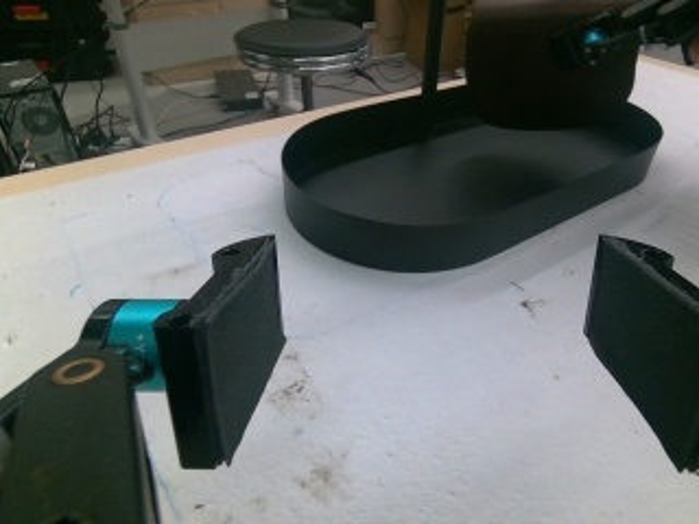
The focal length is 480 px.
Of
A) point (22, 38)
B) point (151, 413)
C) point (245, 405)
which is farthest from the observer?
point (22, 38)

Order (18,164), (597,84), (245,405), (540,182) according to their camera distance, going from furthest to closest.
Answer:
1. (18,164)
2. (540,182)
3. (597,84)
4. (245,405)

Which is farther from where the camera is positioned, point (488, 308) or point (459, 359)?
point (488, 308)

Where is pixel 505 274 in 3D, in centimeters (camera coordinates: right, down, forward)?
(8.4, 0.6, 24.7)

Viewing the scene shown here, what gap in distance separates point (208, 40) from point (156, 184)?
1.569 m

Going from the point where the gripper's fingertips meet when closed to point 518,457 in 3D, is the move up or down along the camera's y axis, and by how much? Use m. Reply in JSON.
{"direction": "down", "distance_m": 0.064}

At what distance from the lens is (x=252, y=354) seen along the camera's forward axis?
0.091m

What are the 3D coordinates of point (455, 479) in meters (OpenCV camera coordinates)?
(0.037, 0.076, 0.162)

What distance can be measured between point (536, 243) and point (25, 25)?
253.7 cm

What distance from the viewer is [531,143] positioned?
37.5 centimetres

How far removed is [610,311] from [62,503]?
98 millimetres

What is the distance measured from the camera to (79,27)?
2.161m

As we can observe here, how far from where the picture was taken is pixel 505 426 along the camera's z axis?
0.580 ft

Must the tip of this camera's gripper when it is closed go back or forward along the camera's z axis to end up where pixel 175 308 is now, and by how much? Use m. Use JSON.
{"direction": "back", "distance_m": 0.033}

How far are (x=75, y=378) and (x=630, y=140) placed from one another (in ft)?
1.348

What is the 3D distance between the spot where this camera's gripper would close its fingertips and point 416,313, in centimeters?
11.6

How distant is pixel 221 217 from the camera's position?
293 millimetres

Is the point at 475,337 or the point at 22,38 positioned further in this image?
the point at 22,38

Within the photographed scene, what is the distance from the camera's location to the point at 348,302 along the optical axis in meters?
0.232

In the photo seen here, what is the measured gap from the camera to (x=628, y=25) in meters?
0.242

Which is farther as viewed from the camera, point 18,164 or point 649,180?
point 18,164

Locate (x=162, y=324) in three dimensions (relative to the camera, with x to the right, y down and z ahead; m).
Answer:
(-0.028, 0.009, 0.074)

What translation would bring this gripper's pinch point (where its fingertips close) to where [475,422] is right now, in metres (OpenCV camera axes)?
(0.028, 0.054, 0.067)

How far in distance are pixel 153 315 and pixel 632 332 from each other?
3.45 inches

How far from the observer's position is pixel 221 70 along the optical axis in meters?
2.295

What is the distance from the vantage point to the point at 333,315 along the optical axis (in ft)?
0.740

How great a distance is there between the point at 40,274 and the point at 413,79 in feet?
8.062
